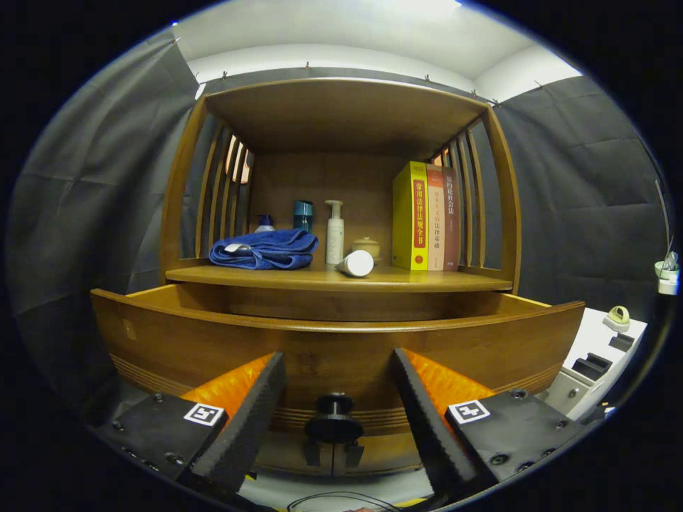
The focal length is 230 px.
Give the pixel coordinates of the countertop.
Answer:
(433, 281)

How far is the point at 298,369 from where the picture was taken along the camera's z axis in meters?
0.144

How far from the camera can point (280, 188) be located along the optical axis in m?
0.650

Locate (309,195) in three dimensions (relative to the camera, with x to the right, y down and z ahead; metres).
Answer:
(-0.091, -0.200, 0.652)

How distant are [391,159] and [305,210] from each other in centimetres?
31.6

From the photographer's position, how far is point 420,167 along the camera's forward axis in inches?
18.20

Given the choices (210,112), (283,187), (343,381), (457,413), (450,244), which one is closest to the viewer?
(457,413)

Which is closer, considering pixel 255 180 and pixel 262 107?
pixel 262 107

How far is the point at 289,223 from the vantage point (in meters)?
0.660

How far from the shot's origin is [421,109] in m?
0.346

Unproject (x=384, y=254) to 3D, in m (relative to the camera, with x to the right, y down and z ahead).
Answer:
(0.124, -0.004, 0.666)

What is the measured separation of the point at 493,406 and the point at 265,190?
2.351ft

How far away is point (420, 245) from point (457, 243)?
0.089m

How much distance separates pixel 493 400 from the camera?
61 mm

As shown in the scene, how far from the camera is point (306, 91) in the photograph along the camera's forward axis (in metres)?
0.303

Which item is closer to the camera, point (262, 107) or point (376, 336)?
point (376, 336)

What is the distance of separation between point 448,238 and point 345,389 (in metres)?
0.432

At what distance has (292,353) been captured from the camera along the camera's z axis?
0.474 ft

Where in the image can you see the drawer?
(334, 341)
